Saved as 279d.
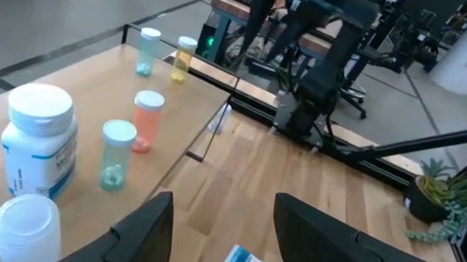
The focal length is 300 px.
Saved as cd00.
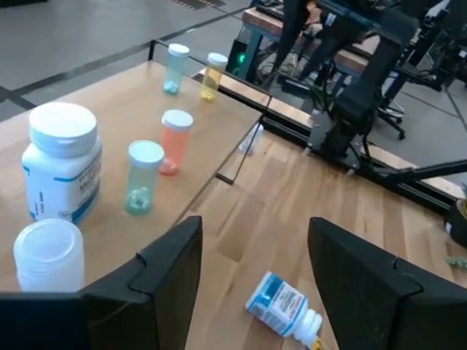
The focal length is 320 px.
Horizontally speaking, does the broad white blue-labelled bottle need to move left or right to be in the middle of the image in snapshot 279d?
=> right
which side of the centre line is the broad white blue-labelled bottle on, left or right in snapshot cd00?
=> left
